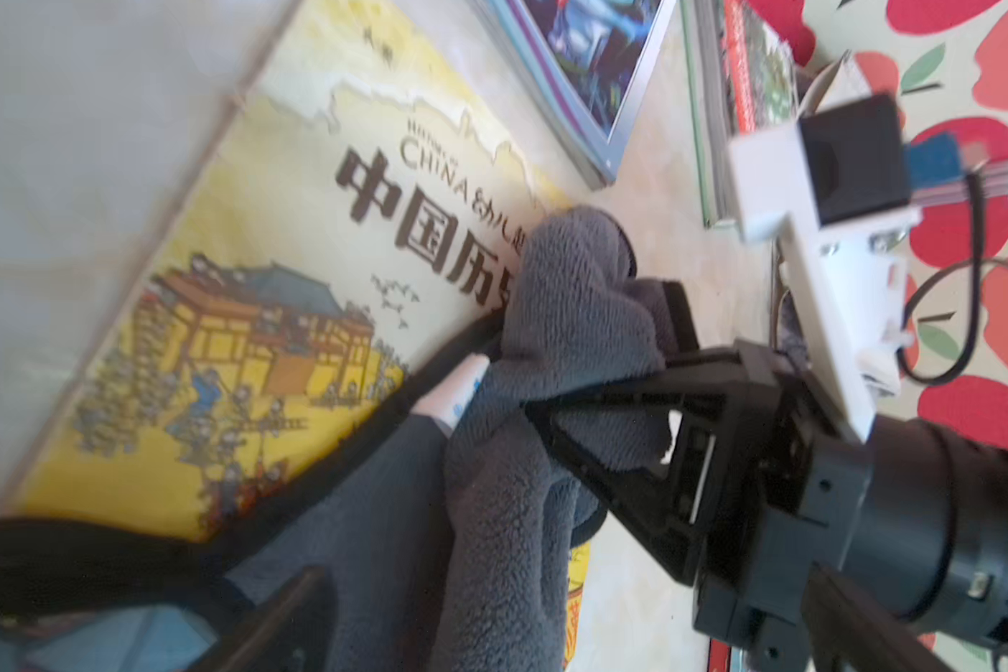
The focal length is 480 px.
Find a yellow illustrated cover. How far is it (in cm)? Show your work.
Location: (365, 206)
Edge pixels: (176, 535), (452, 70)
Apparent span = √((452 − 176)² + (535 − 70)²) = 541 px
Actual span ≈ 16.1 cm
Depth = focal length × actual span ÷ apparent span = 480 × 16.1 ÷ 541 = 14.3 cm
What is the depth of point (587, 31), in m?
0.252
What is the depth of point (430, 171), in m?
0.176
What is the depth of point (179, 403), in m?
0.114
